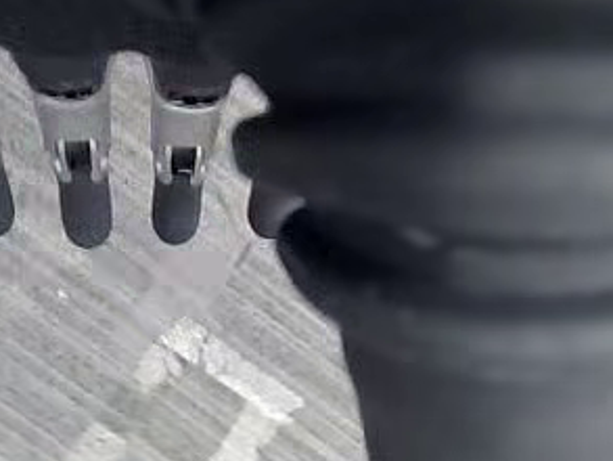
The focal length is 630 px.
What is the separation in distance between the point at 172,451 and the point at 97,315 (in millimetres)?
153

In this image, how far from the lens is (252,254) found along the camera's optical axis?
0.703 m

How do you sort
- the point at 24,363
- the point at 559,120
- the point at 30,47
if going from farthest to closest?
the point at 24,363 → the point at 30,47 → the point at 559,120

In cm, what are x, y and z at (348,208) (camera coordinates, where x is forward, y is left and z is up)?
(6.2, -0.4, 0.2)

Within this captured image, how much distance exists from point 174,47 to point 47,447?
0.569m

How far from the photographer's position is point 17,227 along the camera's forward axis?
59.7 cm

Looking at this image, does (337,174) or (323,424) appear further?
(323,424)

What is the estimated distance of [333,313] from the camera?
6.7cm

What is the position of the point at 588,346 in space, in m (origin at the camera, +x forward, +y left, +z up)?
(0.061, -0.025, -0.011)

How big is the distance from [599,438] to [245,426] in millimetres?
606

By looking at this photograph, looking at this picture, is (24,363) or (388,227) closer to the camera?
(388,227)

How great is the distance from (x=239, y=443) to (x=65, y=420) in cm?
17.6

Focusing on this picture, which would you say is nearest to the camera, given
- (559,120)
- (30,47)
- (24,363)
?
(559,120)

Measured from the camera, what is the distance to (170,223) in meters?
0.196

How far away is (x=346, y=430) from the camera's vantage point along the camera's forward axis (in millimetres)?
686

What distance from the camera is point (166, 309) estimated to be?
63.8 cm

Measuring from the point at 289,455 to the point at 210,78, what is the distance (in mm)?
573

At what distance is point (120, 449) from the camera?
0.576 metres

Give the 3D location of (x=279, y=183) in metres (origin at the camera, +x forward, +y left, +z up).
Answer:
(0.068, 0.003, 0.005)

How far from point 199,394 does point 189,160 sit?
1.629ft

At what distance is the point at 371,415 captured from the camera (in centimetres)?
7.3

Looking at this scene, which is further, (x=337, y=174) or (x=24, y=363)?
(x=24, y=363)

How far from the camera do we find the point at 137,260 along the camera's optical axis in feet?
2.101
